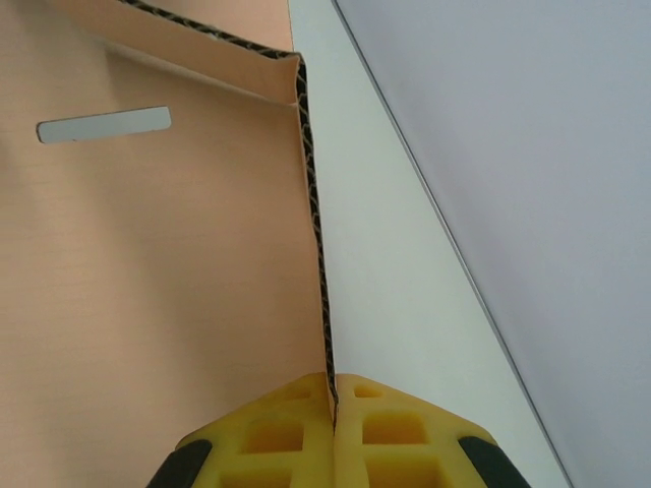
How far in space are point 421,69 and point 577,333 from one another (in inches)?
12.66

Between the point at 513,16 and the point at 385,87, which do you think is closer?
the point at 513,16

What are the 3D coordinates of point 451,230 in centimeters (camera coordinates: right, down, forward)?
(14.2, -1.5, 45.6)

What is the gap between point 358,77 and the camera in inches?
16.51

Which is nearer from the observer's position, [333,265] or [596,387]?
[333,265]

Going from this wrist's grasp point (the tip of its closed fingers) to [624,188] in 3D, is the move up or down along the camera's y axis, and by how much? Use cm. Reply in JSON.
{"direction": "up", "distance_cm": 8.3}

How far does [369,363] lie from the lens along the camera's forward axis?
0.289 m

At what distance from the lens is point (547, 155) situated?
376mm

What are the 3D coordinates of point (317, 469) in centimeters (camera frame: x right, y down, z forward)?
(-0.1, 3.3, 5.7)

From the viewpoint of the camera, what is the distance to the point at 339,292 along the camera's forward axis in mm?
293

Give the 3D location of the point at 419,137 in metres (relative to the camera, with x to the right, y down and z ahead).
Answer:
(0.105, -0.120, 0.453)

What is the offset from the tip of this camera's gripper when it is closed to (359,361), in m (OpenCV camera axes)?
(0.022, 0.049, 0.189)

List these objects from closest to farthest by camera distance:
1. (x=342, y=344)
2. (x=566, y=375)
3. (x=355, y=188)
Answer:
1. (x=342, y=344)
2. (x=355, y=188)
3. (x=566, y=375)

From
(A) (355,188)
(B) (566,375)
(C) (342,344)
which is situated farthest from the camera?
(B) (566,375)

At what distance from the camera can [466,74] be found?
400 millimetres

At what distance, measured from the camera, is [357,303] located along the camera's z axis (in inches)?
11.88

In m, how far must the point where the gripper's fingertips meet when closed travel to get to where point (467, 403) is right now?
0.305

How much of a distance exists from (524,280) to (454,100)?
0.674 feet

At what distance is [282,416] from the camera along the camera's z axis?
0.072 meters

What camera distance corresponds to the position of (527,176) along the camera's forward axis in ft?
1.289

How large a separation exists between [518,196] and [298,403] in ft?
1.285

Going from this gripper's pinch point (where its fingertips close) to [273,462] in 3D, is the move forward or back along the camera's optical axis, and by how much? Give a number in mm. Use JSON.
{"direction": "back", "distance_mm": 34}

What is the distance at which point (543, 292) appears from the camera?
0.414 m

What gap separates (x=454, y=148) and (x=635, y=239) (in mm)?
187

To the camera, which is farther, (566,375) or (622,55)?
(566,375)

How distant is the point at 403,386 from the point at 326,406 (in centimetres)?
25.0

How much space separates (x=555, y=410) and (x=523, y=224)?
209 millimetres
